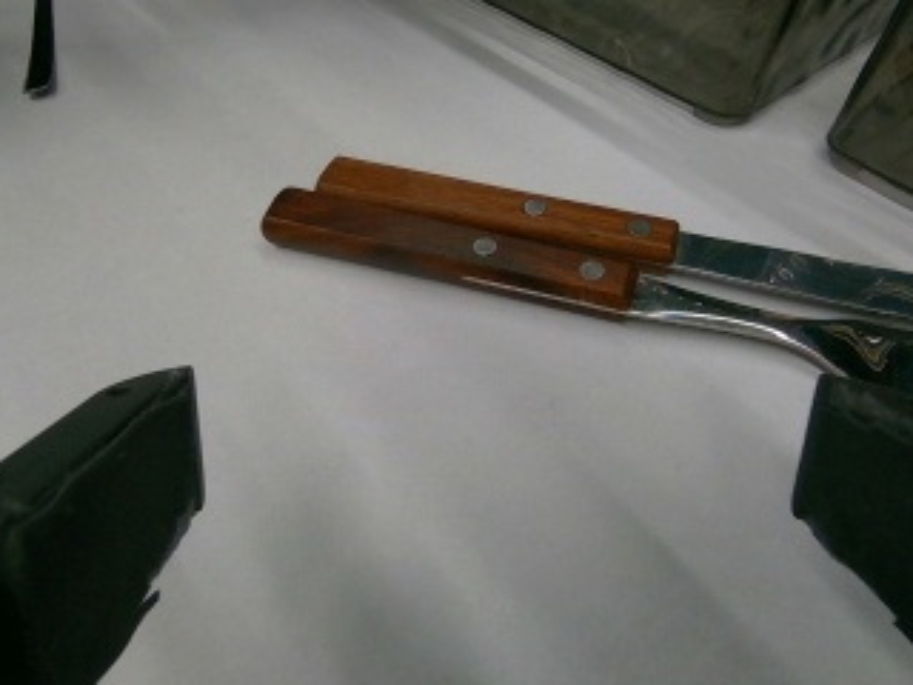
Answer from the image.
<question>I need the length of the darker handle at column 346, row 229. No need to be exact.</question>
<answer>10 cm</answer>
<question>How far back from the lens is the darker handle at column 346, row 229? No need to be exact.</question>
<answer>16 cm</answer>
